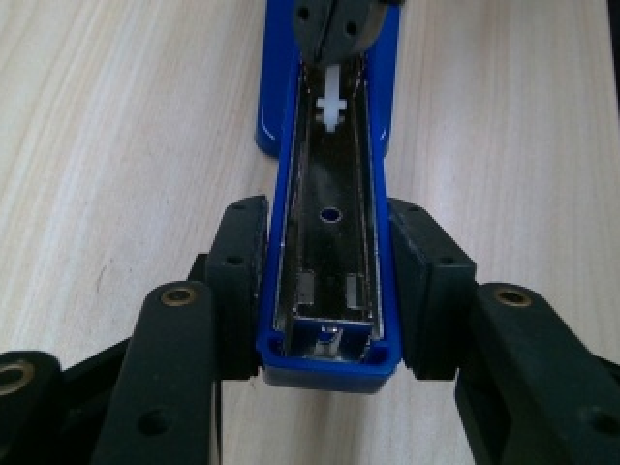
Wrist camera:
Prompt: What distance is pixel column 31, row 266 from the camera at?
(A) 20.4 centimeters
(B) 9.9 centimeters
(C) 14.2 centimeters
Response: C

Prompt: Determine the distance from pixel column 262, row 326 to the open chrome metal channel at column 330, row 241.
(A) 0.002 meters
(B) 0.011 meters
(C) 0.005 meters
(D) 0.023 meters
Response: D

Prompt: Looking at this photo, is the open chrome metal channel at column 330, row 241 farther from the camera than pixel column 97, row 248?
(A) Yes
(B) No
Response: B

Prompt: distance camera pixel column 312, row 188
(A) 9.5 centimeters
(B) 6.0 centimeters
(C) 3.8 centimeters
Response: A

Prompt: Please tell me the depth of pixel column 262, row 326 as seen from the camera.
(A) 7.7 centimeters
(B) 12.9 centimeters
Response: A

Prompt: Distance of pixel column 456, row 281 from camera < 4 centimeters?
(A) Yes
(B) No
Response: B

